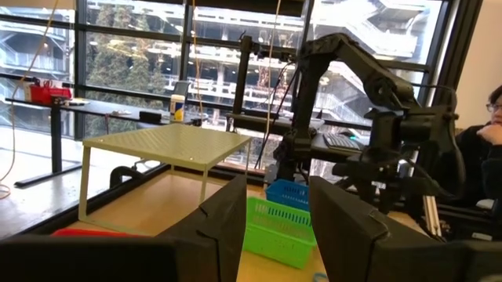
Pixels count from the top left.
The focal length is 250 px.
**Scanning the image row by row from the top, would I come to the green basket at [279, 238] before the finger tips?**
no

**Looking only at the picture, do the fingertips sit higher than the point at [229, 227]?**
yes

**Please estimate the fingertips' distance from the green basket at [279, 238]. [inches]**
13.1 in

